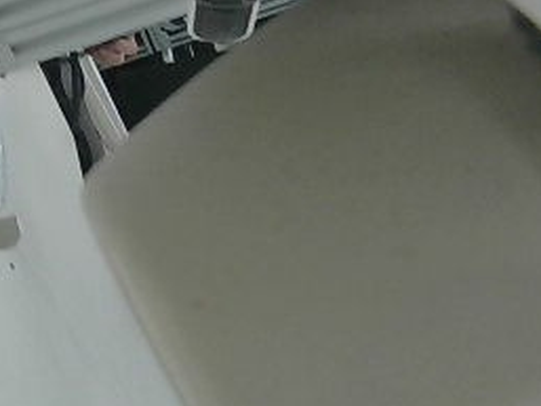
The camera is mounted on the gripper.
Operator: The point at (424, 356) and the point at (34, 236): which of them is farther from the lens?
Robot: the point at (34, 236)
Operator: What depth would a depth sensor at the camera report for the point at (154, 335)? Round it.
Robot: 0.12 meters
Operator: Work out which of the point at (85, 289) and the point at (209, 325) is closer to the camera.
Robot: the point at (209, 325)
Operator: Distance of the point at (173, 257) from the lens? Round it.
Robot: 0.11 meters
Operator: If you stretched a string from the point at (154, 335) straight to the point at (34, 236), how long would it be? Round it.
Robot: 0.54 meters
